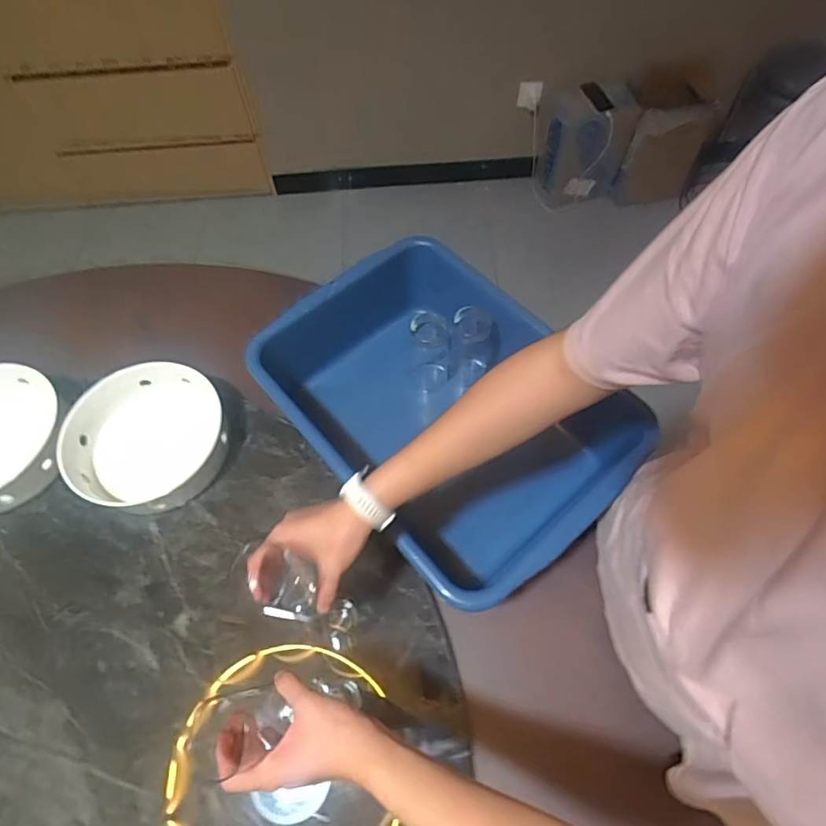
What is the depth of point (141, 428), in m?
0.76
